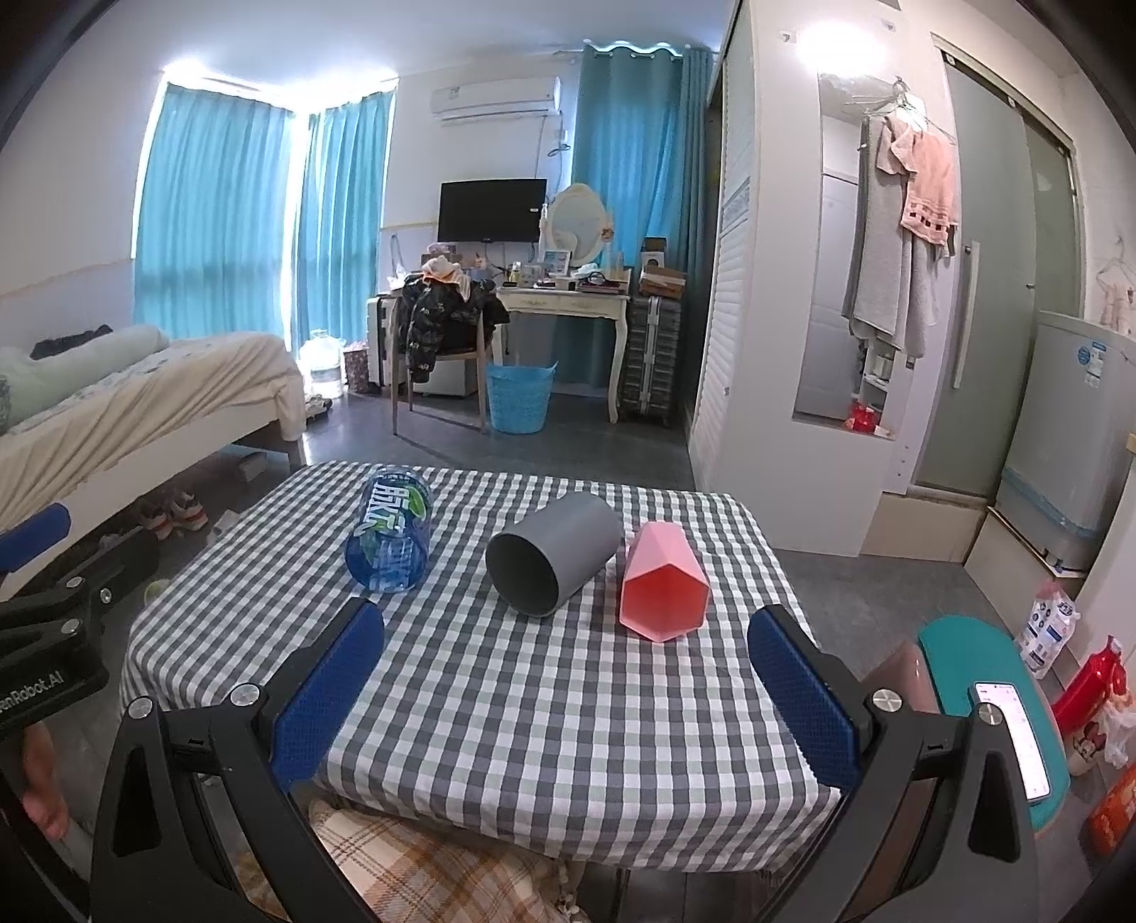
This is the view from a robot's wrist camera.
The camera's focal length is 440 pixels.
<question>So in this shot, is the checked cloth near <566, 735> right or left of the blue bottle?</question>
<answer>Right</answer>
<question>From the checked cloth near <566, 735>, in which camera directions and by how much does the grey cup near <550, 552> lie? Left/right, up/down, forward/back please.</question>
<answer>0.011 m to the left, then 0.102 m up, then 0.068 m forward</answer>
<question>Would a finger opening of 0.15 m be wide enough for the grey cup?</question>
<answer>Yes</answer>
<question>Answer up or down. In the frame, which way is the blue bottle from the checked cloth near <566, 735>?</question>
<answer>Up</answer>
